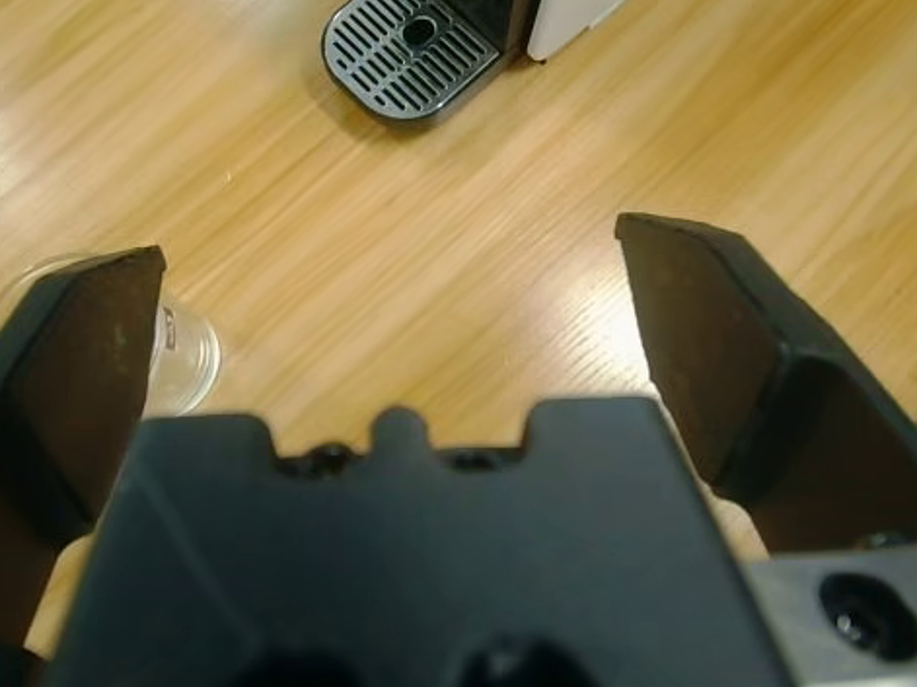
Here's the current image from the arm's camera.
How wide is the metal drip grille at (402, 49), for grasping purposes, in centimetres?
8 centimetres
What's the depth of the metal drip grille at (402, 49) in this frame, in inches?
12 inches
